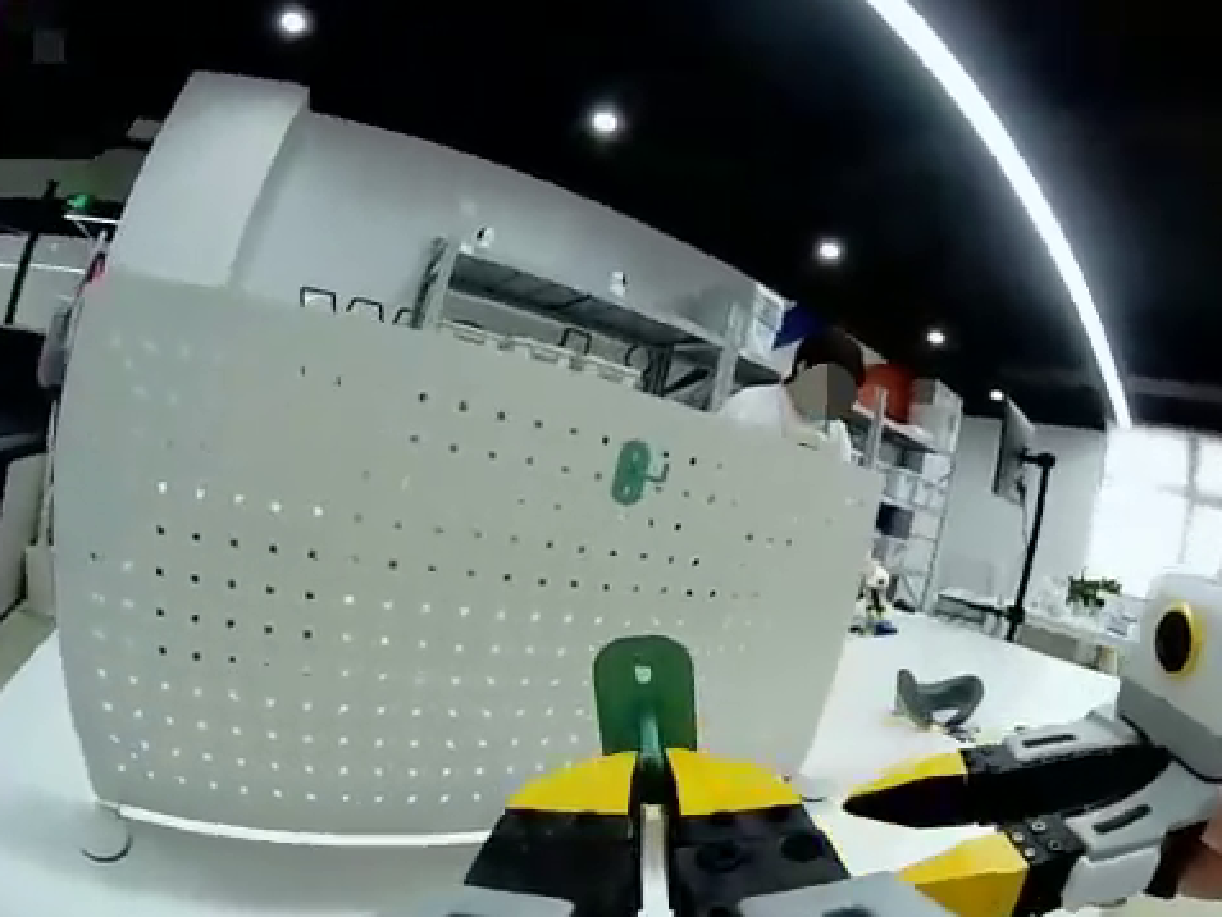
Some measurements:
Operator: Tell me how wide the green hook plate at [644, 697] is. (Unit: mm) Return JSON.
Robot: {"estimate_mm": 23}
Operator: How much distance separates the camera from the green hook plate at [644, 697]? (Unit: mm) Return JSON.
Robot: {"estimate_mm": 126}
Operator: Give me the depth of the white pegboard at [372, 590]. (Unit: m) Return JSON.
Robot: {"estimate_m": 0.302}
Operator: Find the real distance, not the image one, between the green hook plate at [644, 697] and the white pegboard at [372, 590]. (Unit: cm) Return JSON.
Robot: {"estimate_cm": 24.3}
